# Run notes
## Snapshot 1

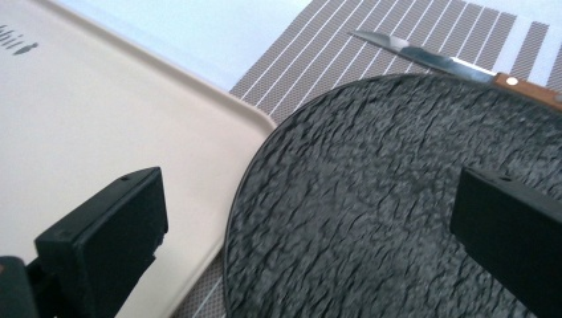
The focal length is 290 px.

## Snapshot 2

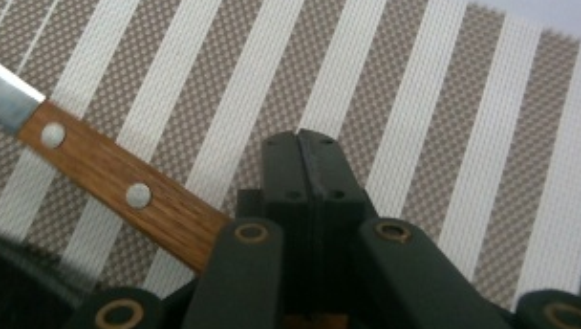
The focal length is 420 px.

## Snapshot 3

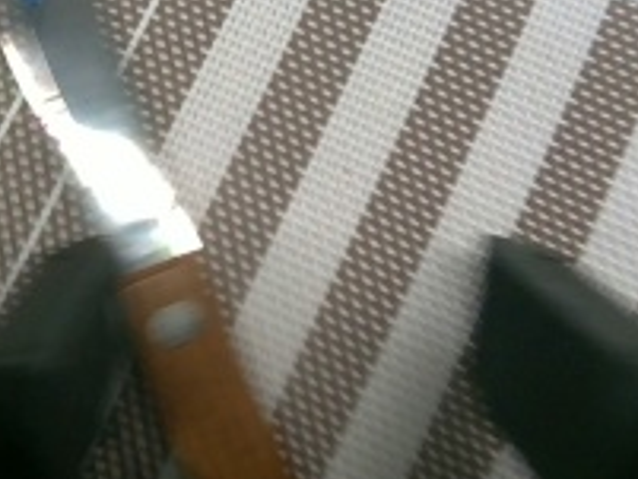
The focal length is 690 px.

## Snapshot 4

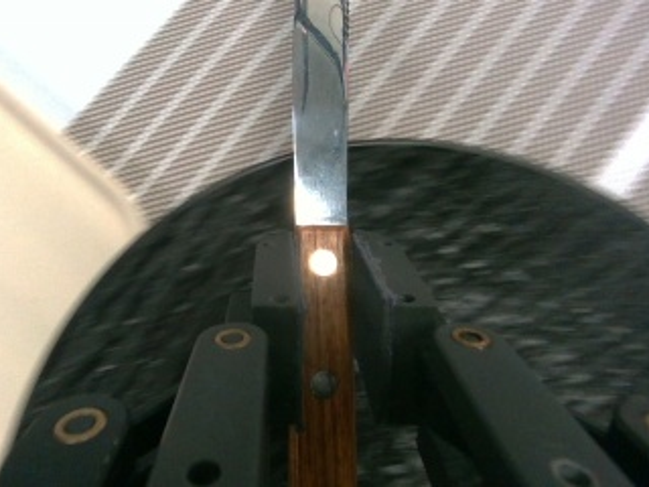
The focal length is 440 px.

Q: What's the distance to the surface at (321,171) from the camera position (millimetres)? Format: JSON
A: {"answer_mm": 96}
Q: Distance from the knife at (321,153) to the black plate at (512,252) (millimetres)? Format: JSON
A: {"answer_mm": 65}
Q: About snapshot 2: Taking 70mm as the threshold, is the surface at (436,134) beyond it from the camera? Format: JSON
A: {"answer": true}
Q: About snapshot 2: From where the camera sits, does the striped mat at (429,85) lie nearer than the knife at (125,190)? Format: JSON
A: {"answer": false}
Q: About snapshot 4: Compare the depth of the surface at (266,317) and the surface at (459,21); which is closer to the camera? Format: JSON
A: {"answer": "surface at (266,317)"}
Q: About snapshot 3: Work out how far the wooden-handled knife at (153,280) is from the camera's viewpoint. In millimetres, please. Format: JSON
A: {"answer_mm": 86}
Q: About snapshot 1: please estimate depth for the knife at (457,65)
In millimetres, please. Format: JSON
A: {"answer_mm": 209}
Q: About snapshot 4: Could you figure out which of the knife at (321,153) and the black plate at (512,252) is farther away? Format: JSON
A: {"answer": "black plate"}
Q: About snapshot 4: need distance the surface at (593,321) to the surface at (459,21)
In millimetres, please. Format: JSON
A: {"answer_mm": 109}
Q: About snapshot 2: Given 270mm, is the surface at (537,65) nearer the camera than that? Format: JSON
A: {"answer": true}
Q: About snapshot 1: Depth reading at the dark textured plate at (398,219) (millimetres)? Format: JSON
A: {"answer_mm": 150}
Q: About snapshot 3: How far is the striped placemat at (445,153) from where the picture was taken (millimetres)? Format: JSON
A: {"answer_mm": 114}
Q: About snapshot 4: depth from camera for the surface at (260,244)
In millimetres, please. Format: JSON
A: {"answer_mm": 93}
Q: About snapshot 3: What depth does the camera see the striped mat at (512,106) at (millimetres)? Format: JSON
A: {"answer_mm": 116}
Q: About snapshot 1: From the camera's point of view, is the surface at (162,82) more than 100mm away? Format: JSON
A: {"answer": true}
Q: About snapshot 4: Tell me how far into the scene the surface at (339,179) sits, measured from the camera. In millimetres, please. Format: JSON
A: {"answer_mm": 96}
